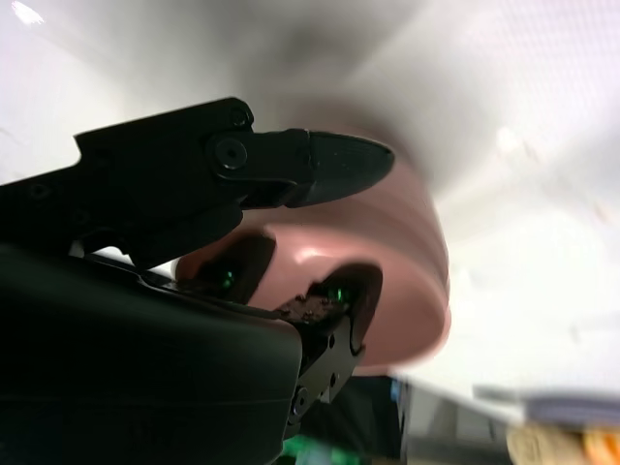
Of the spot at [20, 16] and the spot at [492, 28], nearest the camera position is the spot at [492, 28].
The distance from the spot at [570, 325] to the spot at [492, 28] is 28.6 centimetres.
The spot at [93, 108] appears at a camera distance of 21.7 centimetres.
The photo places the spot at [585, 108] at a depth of 15.2 centimetres.
